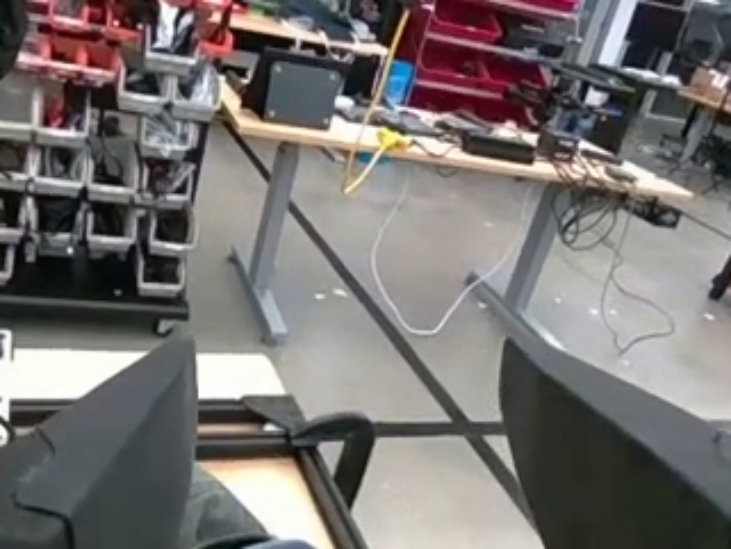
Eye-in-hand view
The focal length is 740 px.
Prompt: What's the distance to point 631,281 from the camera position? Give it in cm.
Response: The depth is 437.9 cm.

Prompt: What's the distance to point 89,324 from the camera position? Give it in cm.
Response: The depth is 234.6 cm.

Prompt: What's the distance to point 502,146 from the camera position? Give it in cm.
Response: The depth is 280.8 cm.

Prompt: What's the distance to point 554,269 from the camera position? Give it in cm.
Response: The depth is 418.8 cm.

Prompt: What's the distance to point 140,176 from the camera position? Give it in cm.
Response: The depth is 230.6 cm.

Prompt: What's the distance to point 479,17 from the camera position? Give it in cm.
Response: The depth is 575.9 cm.

